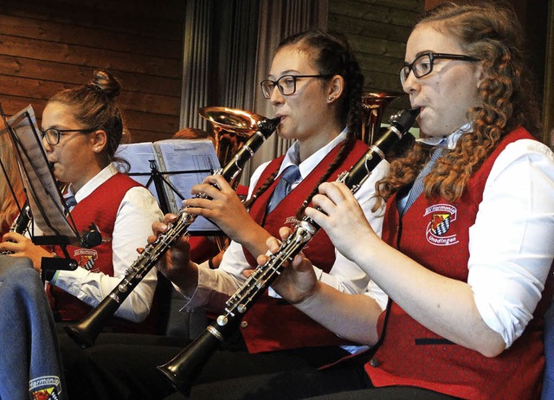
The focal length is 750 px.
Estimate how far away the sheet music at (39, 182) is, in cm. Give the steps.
Endpoints: (14, 114), (61, 243)
True size ≈ 34.0 cm
Size in the image = √((61 − 14)² + (243 − 114)²) = 137 px
Depth = focal length × true size / size in the image = 750 × 34.0 / 137 = 186.1 cm
